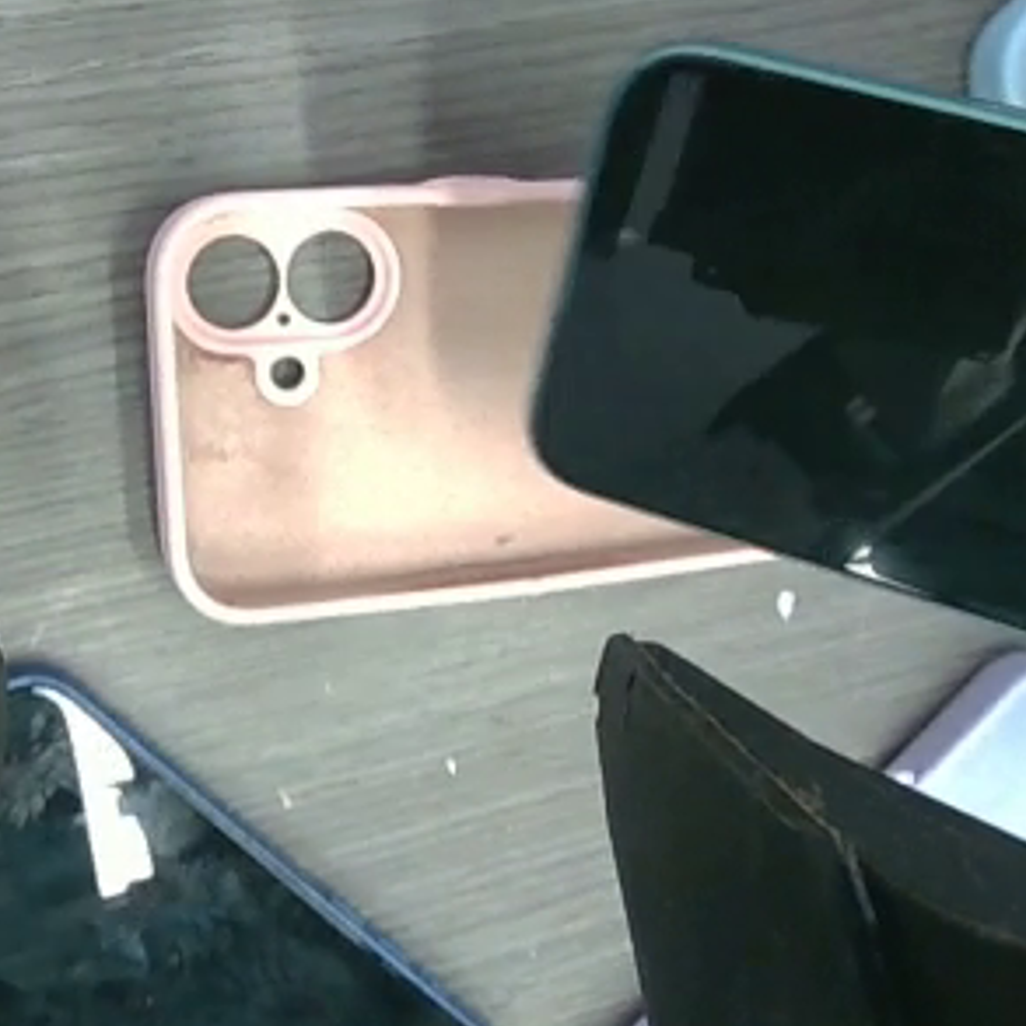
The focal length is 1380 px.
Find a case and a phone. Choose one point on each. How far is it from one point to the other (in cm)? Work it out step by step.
Case: pixel (344, 463), depth: about 25.6 cm
Phone: pixel (180, 1013), depth: about 26.3 cm
Difference in the image plane: about 11.0 cm
Depth difference = 26.3 - 25.6 = 0.7 cm
Distance = sqrt(difference in the image plane^2 + depth difference^2) = sqrt(11.0^2 + 0.7^2) = 11.0 cm
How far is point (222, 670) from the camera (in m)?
0.26
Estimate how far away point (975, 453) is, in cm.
18.9
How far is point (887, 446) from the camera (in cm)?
19.3
